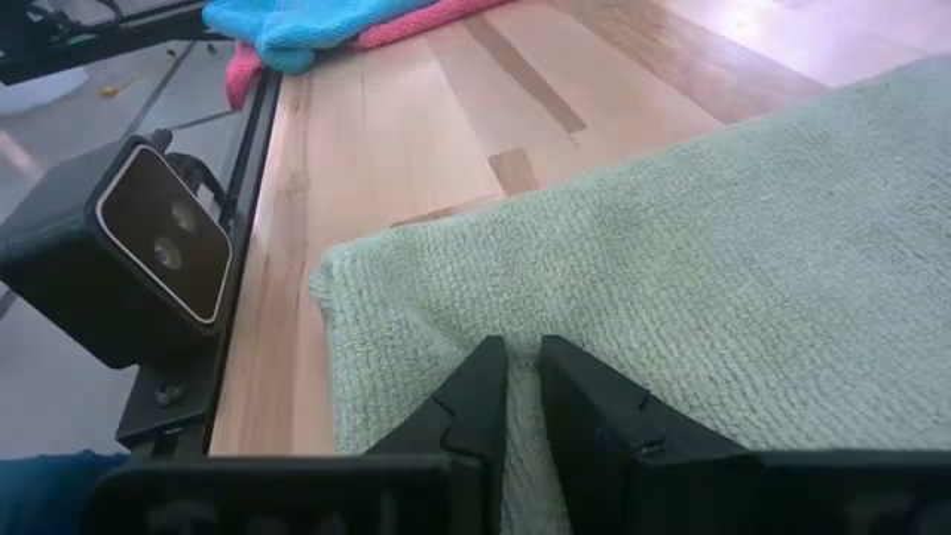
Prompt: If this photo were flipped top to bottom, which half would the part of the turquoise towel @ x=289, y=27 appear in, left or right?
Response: left

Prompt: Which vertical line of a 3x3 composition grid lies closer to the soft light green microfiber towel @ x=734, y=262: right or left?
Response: right

